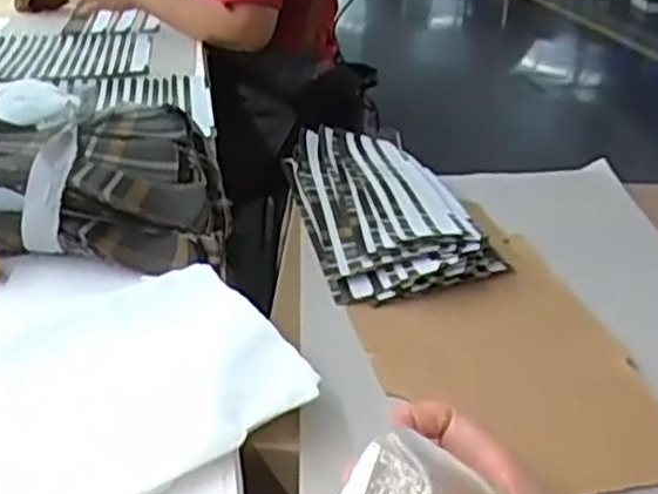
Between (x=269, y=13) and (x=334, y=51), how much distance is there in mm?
179

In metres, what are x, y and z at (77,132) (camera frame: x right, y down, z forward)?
(-0.221, -0.101, 0.712)

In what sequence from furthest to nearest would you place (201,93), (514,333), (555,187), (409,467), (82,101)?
(201,93)
(555,187)
(82,101)
(514,333)
(409,467)

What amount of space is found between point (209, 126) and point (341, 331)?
0.428 metres

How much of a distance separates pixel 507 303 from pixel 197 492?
31.3 cm

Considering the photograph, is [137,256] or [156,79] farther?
[156,79]

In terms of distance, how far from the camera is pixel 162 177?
2.275ft

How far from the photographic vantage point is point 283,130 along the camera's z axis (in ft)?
4.643

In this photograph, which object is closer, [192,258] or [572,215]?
[192,258]

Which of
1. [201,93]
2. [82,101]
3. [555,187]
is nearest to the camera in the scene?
[82,101]

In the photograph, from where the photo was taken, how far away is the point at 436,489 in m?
0.302

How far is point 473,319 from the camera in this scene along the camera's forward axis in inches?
25.34

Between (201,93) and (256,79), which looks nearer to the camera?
(201,93)

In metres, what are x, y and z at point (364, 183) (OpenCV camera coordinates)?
(0.034, -0.062, 0.792)

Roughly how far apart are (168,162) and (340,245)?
0.167m

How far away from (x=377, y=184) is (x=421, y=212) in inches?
2.69

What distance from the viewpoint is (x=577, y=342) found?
24.04 inches

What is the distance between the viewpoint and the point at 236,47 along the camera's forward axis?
129.5 cm

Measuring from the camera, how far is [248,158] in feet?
4.930

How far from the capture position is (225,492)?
0.462m

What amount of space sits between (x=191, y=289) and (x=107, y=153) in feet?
0.528

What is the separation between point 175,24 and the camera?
4.338ft

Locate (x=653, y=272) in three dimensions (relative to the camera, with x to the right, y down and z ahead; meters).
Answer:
(0.395, 0.031, 0.984)
